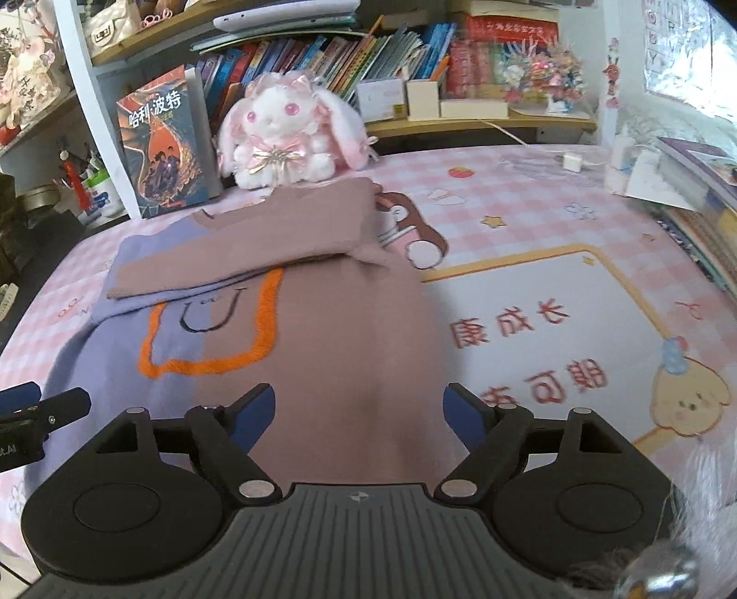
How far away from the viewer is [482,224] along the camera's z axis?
0.337 meters

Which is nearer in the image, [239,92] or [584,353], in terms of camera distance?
[584,353]

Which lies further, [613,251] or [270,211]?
[270,211]

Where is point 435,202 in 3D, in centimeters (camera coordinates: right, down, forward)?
(9.2, -12.3, 38.3)

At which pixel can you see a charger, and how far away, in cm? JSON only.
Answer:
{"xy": [574, 161], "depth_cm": 40.3}

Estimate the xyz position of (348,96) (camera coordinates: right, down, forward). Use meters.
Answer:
(-0.013, -0.365, 0.516)

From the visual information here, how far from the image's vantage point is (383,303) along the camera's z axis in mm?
262

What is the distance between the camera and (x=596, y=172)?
15.98 inches

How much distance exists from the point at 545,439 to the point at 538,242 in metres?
0.279

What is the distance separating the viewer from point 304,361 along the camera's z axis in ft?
0.769

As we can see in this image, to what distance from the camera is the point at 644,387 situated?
0.174 meters

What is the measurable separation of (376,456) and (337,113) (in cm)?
42.5

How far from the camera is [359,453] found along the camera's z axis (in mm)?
182

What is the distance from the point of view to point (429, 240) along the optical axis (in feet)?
1.081

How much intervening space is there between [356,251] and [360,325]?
0.248ft

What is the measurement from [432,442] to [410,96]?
1.779ft

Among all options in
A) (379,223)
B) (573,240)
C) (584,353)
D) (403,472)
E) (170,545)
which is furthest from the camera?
(379,223)

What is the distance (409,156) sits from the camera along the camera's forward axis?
49.7 centimetres
